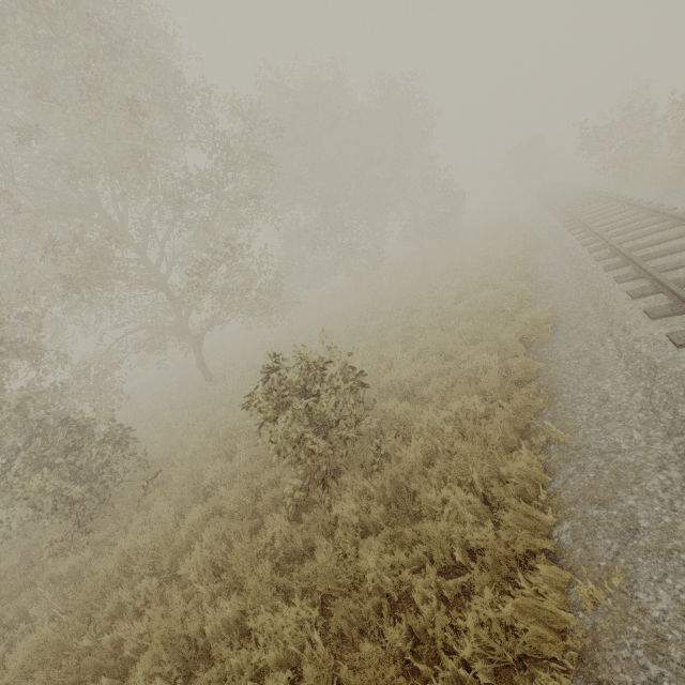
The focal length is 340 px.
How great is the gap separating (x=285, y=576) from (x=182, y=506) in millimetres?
3298

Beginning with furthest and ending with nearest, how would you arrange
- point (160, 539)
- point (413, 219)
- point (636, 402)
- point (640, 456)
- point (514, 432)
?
point (413, 219)
point (160, 539)
point (514, 432)
point (636, 402)
point (640, 456)

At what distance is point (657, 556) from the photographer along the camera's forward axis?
275 centimetres

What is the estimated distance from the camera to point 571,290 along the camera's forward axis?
8289mm

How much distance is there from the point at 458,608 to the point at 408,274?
1770 cm

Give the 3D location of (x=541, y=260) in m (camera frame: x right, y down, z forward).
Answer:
(6.78, -2.79, 11.69)

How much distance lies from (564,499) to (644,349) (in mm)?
2842

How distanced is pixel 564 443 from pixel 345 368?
3.50m

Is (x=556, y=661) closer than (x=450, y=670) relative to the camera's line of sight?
Yes

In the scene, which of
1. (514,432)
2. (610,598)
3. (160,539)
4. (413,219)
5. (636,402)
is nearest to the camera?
(610,598)

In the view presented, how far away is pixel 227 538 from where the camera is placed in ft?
19.2

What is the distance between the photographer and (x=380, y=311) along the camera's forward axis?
14.9 m

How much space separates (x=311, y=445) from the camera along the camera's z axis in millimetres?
5062

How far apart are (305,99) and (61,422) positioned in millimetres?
19672

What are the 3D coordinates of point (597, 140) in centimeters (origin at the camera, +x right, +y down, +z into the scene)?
(1470, -1162, 1972)

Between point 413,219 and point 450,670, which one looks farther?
point 413,219

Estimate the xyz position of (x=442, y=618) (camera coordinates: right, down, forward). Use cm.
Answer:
(94, 258, 321)

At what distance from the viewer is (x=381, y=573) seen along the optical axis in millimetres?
3785

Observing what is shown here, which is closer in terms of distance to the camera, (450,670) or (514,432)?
(450,670)

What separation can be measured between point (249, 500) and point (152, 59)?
40.3ft

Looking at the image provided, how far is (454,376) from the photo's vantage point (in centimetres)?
735

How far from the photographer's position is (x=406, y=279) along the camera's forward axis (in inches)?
780

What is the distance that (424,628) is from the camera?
3314 mm
